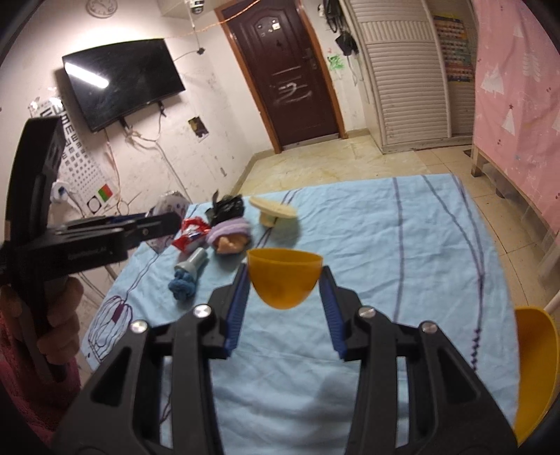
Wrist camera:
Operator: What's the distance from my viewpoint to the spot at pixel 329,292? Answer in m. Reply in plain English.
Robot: The z-distance from the camera to the spot at pixel 329,292 is 0.10 meters.
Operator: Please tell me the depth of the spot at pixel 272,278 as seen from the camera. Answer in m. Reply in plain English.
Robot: From where the picture was taken, the spot at pixel 272,278 is about 0.10 meters away.
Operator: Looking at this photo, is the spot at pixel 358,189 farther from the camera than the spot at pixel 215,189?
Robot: Nope
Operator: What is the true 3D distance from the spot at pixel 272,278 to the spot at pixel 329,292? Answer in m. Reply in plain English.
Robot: Straight-line distance, the spot at pixel 272,278 to the spot at pixel 329,292: 0.03 meters.
